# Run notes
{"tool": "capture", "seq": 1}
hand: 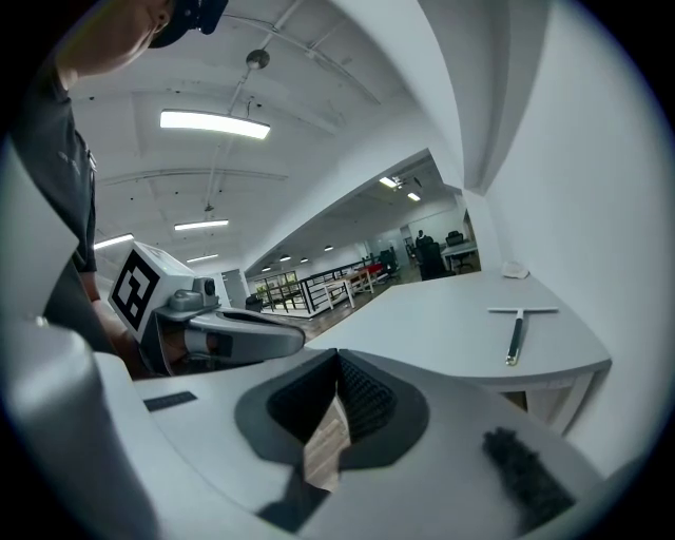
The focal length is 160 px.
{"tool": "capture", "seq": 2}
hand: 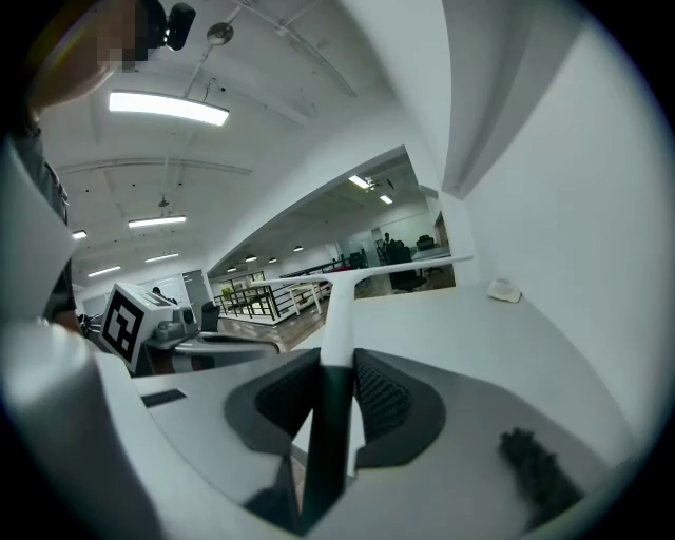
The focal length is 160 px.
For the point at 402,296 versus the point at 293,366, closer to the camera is the point at 293,366.
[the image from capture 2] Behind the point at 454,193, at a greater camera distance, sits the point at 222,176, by 1.43 meters.
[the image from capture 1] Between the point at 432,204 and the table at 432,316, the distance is 5.59 meters.
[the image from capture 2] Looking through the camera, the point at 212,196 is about 3.17 meters away.
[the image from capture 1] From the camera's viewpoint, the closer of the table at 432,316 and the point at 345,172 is the table at 432,316.
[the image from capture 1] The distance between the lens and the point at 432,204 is 4.76 meters.
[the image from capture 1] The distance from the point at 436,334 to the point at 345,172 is 2.59 meters.
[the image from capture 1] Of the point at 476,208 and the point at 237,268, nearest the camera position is the point at 476,208.
